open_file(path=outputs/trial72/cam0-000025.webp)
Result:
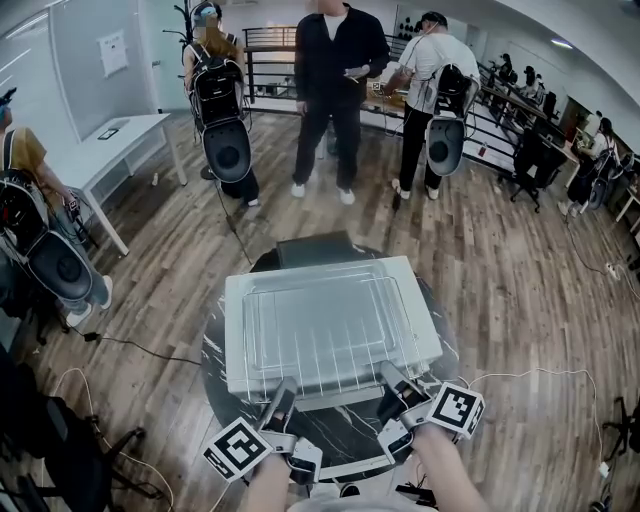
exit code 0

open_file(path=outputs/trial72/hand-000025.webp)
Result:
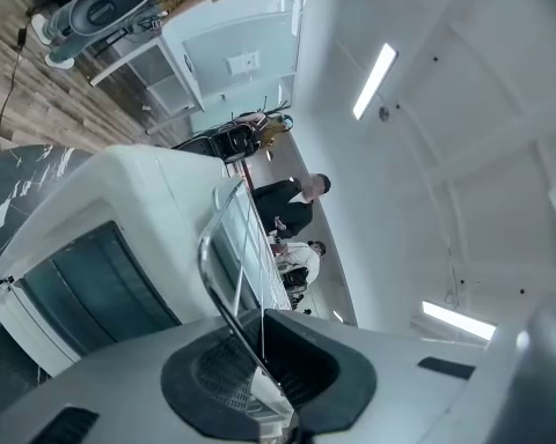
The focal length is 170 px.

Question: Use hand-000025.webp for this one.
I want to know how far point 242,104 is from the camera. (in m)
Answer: 3.0

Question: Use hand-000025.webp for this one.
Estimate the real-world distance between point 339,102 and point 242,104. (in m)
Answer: 1.9

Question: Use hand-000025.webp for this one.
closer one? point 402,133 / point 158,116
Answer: point 158,116

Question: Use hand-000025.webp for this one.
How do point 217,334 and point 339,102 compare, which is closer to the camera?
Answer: point 217,334

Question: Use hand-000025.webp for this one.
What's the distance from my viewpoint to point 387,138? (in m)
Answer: 2.8

